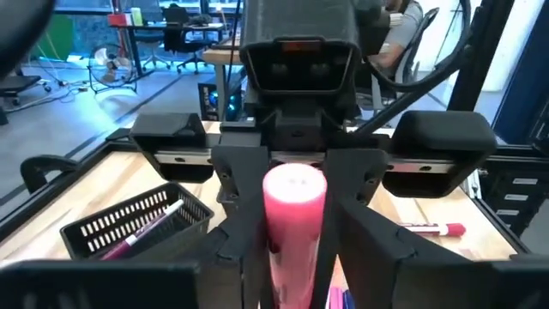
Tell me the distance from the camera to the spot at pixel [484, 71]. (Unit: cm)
47.0
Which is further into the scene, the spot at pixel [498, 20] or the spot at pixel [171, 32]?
spot at pixel [171, 32]
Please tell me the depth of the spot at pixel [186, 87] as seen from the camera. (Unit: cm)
389.5
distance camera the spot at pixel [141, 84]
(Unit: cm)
411.5
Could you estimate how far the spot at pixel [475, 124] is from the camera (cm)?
13.1
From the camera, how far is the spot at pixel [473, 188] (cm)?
49.3
